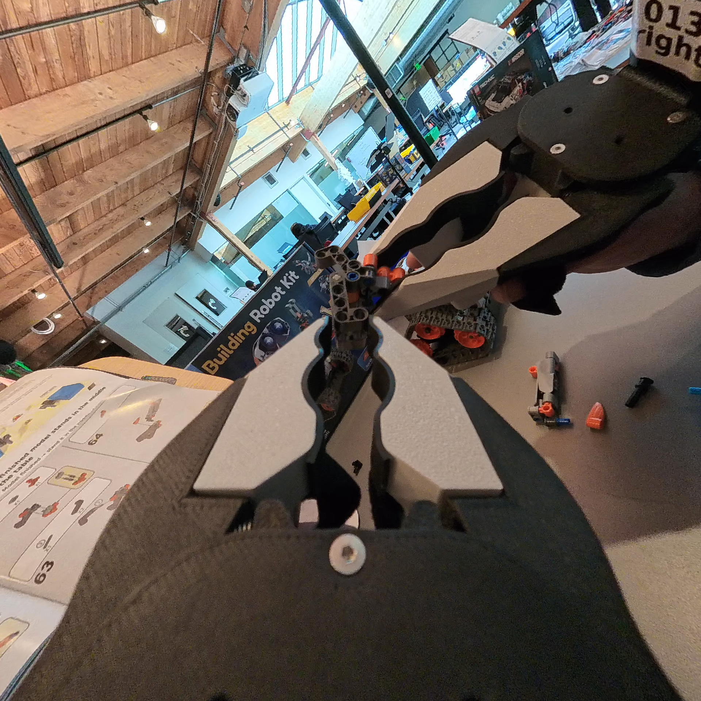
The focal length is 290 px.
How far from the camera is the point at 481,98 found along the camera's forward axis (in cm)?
147.6

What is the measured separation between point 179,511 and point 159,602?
1.7 cm

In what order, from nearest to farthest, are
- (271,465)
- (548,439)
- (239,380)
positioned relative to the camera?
(271,465) → (239,380) → (548,439)

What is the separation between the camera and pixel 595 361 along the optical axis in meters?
0.249

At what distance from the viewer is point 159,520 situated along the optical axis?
57 millimetres

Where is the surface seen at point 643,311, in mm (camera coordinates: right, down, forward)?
(248, -33, 249)

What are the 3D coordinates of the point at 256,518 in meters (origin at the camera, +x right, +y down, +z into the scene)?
(-0.018, 0.033, 0.057)

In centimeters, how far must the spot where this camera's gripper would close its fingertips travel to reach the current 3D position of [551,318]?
26.9

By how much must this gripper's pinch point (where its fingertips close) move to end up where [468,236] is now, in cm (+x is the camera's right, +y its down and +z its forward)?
(7.4, -5.7, 3.4)

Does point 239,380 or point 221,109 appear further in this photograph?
point 221,109

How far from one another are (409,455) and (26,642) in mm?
260

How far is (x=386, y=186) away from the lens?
302.9 centimetres

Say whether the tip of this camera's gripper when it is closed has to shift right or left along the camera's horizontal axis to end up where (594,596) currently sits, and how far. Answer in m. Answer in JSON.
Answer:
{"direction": "right", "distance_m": 0.039}

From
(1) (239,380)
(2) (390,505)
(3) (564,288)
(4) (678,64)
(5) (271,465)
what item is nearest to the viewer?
(5) (271,465)

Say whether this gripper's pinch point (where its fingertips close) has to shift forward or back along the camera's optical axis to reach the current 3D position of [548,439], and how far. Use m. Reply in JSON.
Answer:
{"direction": "forward", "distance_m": 0.081}

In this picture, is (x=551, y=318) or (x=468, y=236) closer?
(x=468, y=236)

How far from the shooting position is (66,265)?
14.134ft

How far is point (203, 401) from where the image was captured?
31.5 centimetres

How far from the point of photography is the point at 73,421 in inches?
11.69

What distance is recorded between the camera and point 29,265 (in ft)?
13.368

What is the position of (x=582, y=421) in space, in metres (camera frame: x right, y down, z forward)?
(0.177, 0.054, 0.224)

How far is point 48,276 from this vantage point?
4.192 m

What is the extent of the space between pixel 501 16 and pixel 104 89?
5.320 metres

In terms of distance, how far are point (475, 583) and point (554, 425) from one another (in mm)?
237

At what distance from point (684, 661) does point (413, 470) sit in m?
0.183

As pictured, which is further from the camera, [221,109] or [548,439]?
[221,109]

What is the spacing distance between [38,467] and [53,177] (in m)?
5.068
